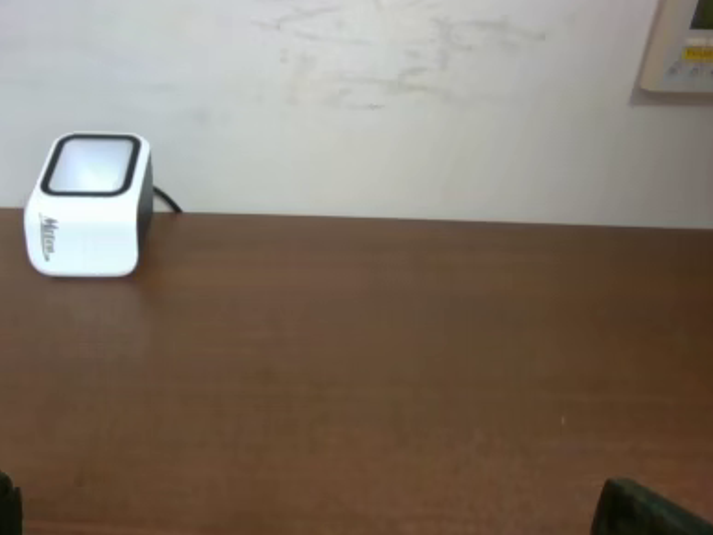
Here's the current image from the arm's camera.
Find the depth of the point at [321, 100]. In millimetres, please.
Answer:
587 mm
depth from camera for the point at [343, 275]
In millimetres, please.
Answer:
520 mm
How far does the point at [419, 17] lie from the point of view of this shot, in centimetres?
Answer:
56.3 cm
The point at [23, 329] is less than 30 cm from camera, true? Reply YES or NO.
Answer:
NO
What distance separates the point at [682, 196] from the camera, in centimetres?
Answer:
67.6 cm
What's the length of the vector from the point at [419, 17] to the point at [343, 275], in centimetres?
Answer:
25.0 cm
